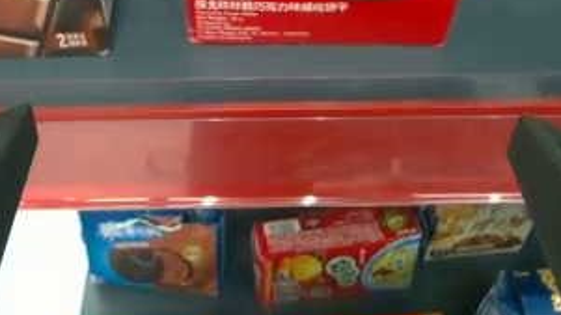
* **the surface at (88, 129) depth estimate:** 8.0in.
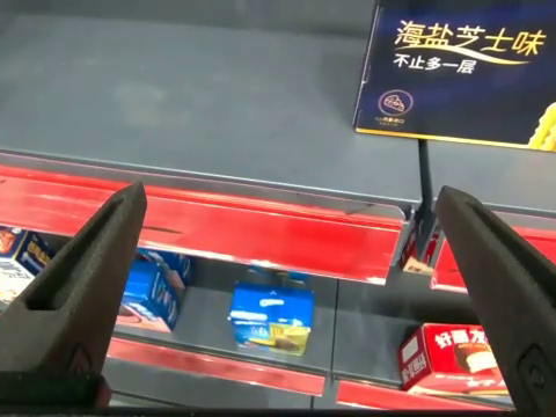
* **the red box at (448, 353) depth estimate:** 17.3in.
